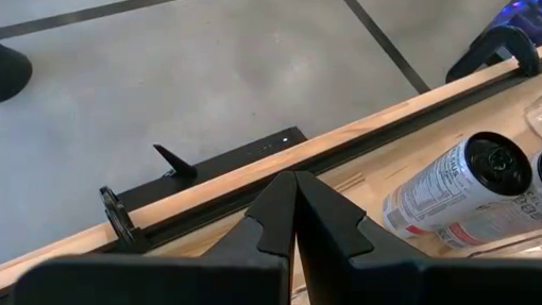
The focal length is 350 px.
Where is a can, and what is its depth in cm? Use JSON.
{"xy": [478, 176], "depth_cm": 25.6}
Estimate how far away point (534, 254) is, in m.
0.40
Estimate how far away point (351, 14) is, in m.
1.85
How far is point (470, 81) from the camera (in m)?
0.50
